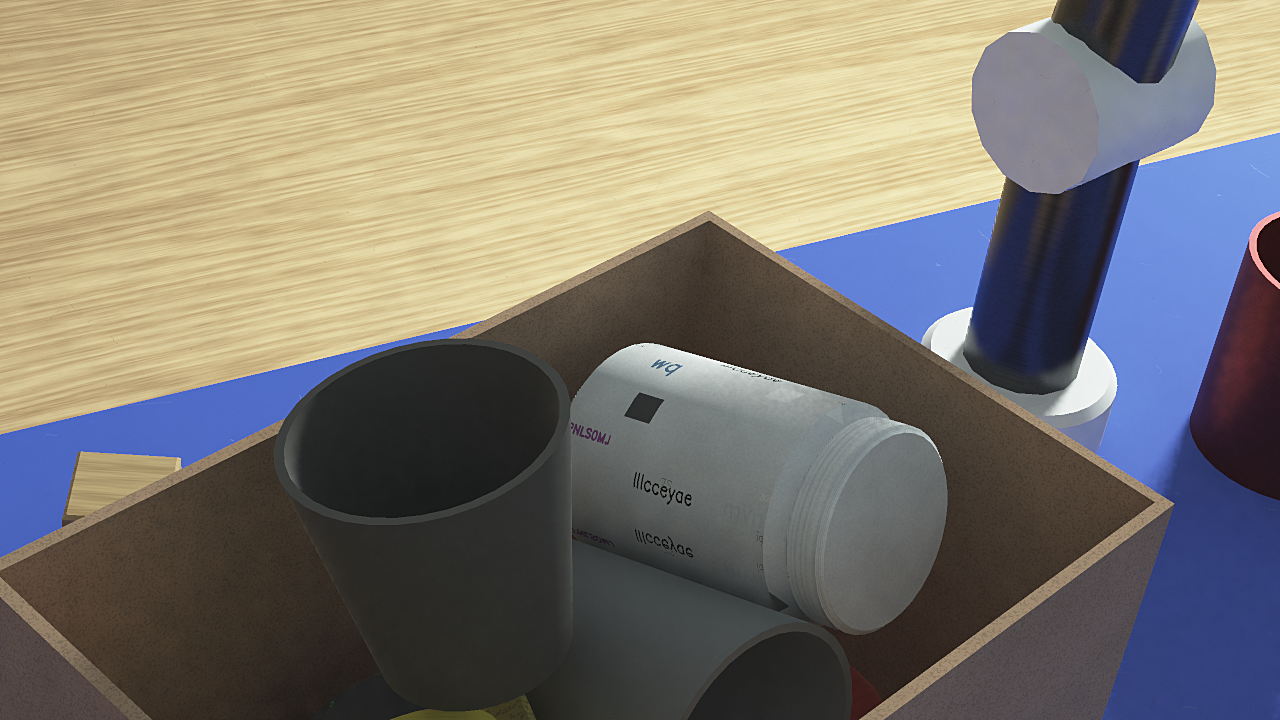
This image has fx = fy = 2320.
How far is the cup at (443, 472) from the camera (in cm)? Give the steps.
Real span ≈ 10.7 cm
Opposite edges: (379, 352), (550, 674)
Span in pixels = sqrt((550 - 379)^2 + (674 - 352)^2) = 365 px
Depth = focal length * real span / span in pixels = 2320 * 10.7 / 365 = 68.0 cm
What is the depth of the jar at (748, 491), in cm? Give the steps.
Real span ≈ 7.0 cm
Opposite edges: (715, 588), (788, 381)
Span in pixels = sqrt((788 - 715)^2 + (588 - 381)^2) = 219 px
Depth = focal length * real span / span in pixels = 2320 * 7.0 / 219 = 74.2 cm
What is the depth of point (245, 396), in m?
0.979
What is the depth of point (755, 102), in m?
2.862
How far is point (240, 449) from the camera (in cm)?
69.1
